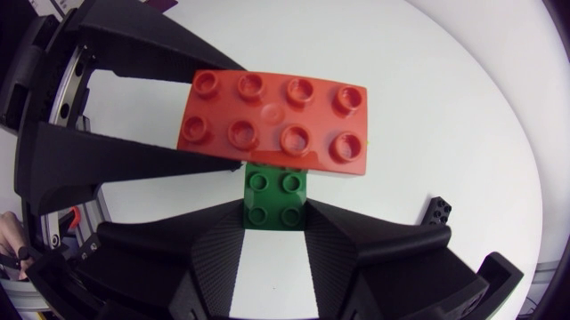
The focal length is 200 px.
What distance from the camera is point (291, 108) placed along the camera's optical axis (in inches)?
2.48

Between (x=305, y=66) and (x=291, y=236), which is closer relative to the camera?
(x=291, y=236)

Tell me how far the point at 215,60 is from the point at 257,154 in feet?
0.122

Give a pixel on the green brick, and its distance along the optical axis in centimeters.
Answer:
[277, 193], 9.7 centimeters

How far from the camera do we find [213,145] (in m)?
0.062

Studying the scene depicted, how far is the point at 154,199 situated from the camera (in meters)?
0.240

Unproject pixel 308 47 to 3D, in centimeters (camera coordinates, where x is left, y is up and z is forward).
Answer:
(-5.3, 17.5, 31.3)

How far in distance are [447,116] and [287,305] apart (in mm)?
380

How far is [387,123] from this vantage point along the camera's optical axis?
0.845 feet

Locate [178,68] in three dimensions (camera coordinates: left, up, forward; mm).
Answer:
(40, 33, 70)

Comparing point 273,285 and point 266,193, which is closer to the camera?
point 266,193

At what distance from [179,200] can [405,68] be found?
0.423 metres

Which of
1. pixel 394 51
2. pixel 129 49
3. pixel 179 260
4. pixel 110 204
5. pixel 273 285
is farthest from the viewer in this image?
pixel 394 51

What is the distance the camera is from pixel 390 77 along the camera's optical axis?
0.934 feet

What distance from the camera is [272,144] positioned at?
0.061m

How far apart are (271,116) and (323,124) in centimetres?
1.6

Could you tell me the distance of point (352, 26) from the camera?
13.11 inches

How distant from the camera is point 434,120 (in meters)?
0.255
